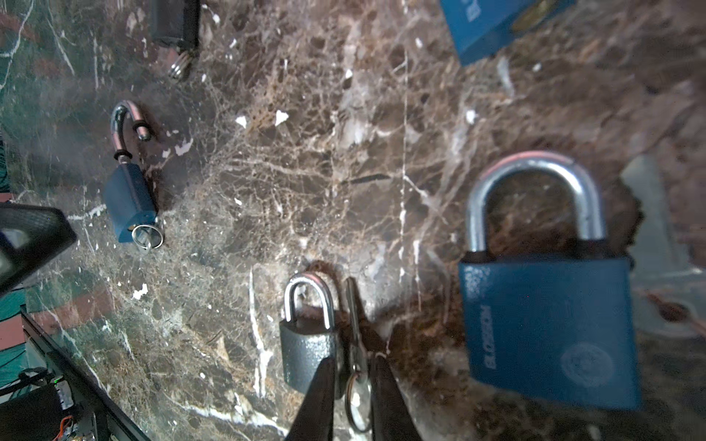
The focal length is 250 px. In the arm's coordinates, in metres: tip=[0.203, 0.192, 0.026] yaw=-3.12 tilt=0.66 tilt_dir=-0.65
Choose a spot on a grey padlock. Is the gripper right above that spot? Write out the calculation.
Grey padlock: pixel (307, 351)
Spot straight below the gripper: (363, 352)
Error right in the picture ≈ -0.022 m
Error up in the picture ≈ -0.001 m
Picture right, in the arm's axes = (cos(yaw), sin(yaw)) = (cos(-3.12), sin(-3.12)) = (-1.000, -0.022)
Picture up, in the arm's axes = (-sin(yaw), cos(yaw)) = (0.022, -1.000)
Move = error right × picture right + error up × picture up = -0.022 × (-1.000, -0.022) + (-0.001) × (0.022, -1.000) = (0.022, 0.001) m
Target = tip + move = (0.203, 0.192) + (0.022, 0.001) = (0.225, 0.193) m
Length of the move = √(0.022² + 0.001²) = 0.022 m
Lined up (within 0.02 m)? 0.022 ≥ 0.02, so no
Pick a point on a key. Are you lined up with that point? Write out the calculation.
Key: pixel (355, 327)
Spot straight below the gripper: (363, 352)
Error right in the picture ≈ -0.005 m
Error up in the picture ≈ 0.009 m
Picture right, in the arm's axes = (cos(yaw), sin(yaw)) = (cos(-3.12), sin(-3.12)) = (-1.000, -0.022)
Picture up, in the arm's axes = (-sin(yaw), cos(yaw)) = (0.022, -1.000)
Move = error right × picture right + error up × picture up = -0.005 × (-1.000, -0.022) + 0.009 × (0.022, -1.000) = (0.005, -0.009) m
Target = tip + move = (0.203, 0.192) + (0.005, -0.009) = (0.208, 0.183) m
Length of the move = √(0.005² + (-0.009)²) = 0.010 m
Lined up (within 0.02 m)? 0.010 < 0.02, so yes
